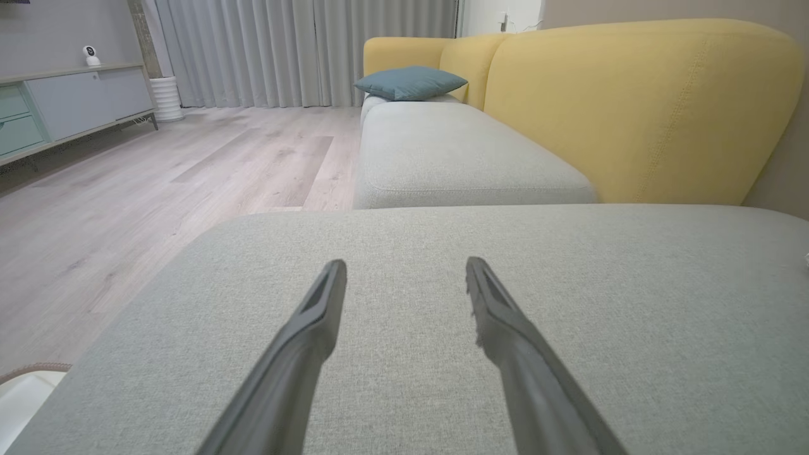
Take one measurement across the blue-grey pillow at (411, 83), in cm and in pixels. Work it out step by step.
True size ≈ 63.0 cm
Opposite edges: (355, 83), (465, 83)
Apparent size = 465 − 355 = 110 px
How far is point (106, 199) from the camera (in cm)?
134.5
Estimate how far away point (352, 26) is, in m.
3.152
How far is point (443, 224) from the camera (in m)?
0.439
